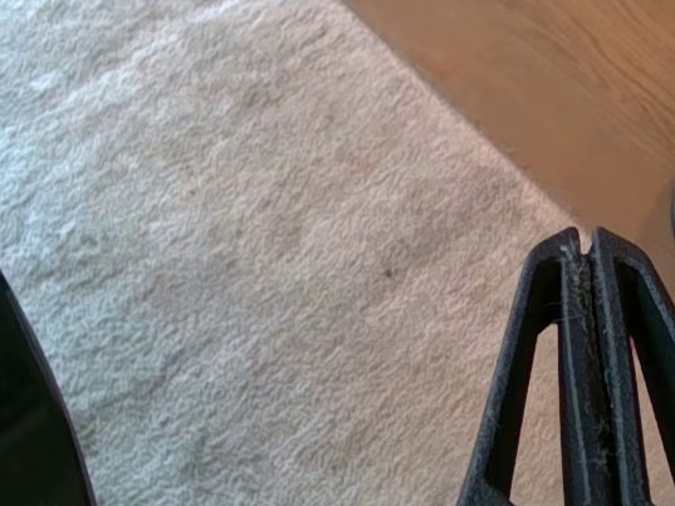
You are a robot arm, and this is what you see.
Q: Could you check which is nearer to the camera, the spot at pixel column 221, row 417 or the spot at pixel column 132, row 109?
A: The spot at pixel column 221, row 417
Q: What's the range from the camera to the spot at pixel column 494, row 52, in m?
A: 0.969 meters
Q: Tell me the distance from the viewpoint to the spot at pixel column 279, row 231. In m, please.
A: 0.886 meters
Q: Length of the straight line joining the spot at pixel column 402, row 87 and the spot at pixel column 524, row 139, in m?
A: 0.154 meters
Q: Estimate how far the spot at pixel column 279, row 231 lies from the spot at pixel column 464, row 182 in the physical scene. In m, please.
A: 0.201 meters
